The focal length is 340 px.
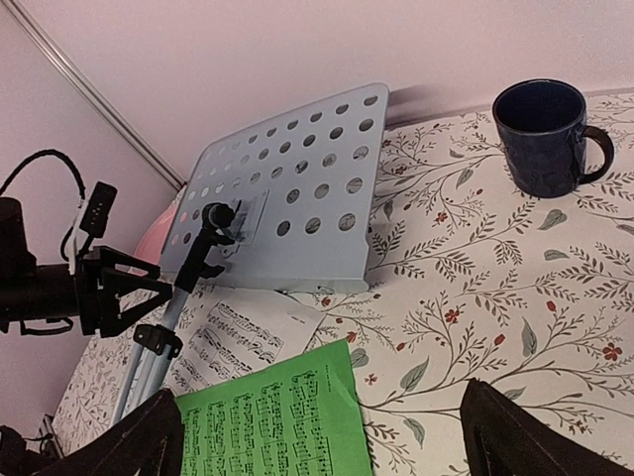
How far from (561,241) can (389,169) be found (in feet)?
0.80

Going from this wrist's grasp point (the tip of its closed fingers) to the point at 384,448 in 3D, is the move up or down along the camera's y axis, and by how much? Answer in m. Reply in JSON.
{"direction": "down", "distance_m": 0.112}

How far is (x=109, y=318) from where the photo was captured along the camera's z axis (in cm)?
27.7

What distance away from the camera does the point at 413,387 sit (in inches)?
9.63

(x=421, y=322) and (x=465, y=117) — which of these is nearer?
(x=421, y=322)

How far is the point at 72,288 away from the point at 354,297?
288 mm

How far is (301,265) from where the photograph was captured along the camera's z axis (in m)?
0.34

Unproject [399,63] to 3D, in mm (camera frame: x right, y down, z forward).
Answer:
(117, -248, 434)

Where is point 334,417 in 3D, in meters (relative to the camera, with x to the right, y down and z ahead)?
(0.013, 0.155, 0.260)

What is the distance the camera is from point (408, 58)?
421 millimetres

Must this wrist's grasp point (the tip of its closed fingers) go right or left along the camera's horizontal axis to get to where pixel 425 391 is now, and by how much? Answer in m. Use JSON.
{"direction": "right", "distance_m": 0.082}

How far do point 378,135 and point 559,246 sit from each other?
22.0 centimetres

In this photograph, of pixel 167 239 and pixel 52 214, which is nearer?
pixel 167 239

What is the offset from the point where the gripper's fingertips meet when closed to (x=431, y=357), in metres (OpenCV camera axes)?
(0.090, 0.046, 0.159)

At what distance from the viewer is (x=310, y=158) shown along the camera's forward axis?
41.3 centimetres

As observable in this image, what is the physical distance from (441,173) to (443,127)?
94 millimetres

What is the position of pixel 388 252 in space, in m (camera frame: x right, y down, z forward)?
(0.073, 0.017, 0.347)

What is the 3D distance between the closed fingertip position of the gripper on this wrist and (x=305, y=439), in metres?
0.21

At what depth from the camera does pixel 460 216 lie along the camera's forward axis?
12.75 inches

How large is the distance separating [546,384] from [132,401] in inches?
16.28

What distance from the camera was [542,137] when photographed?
0.726ft

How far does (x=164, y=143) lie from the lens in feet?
2.60

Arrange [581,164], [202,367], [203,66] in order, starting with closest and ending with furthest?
[581,164] → [202,367] → [203,66]

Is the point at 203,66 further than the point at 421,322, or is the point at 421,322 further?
the point at 203,66

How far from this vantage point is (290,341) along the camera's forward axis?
342 mm

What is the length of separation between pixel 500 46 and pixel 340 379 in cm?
44.0

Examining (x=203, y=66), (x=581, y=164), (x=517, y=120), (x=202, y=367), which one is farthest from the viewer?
(x=203, y=66)
